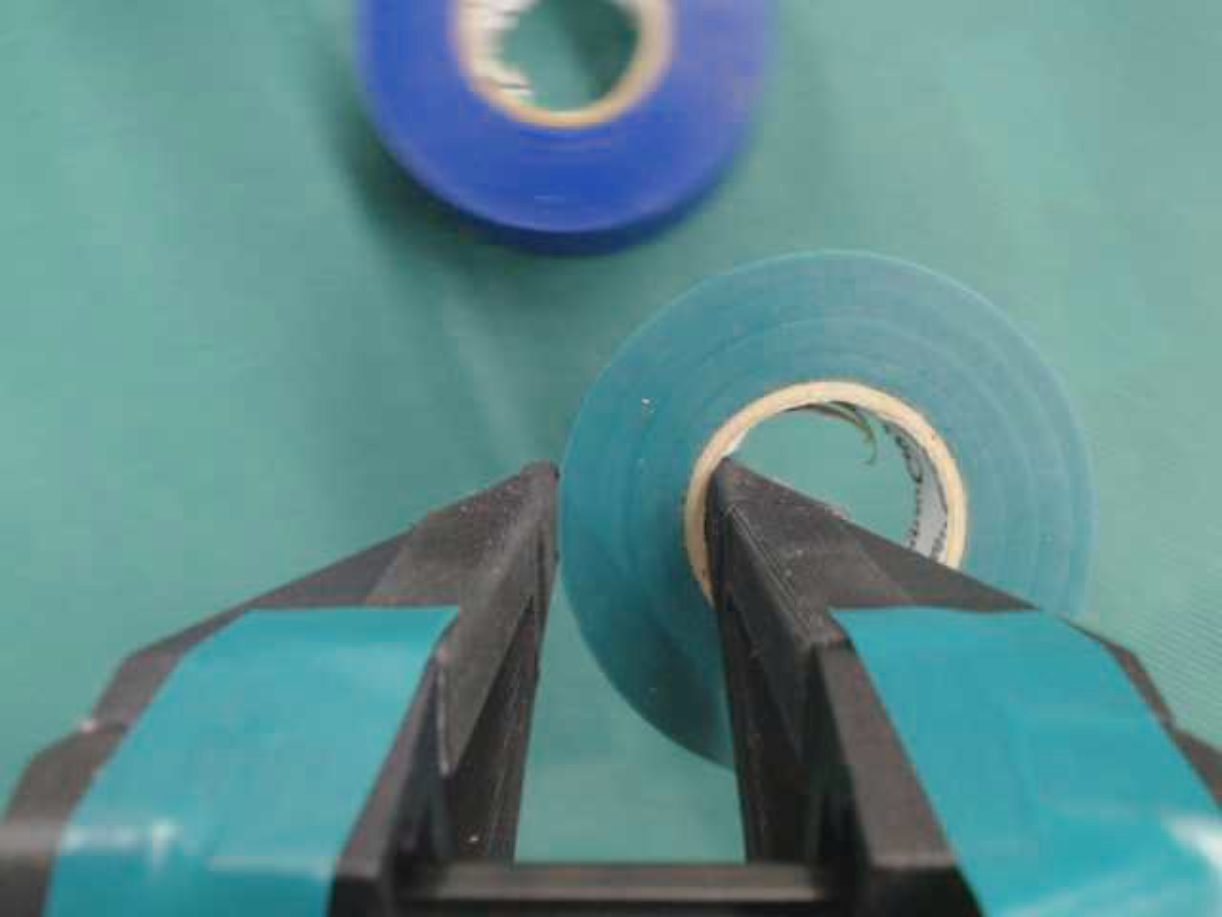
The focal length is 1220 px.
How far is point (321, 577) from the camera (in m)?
0.116
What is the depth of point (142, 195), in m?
0.238
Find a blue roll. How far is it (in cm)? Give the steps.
Pixel: (587, 180)
Endpoints: (377, 126), (745, 126)
Span in pixels = 745 - 377 = 368 px
Physical span ≈ 6.6 cm
Depth = focal length * physical span / span in pixels = 1220 * 6.6 / 368 = 21.9 cm
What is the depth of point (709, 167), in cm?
21.8
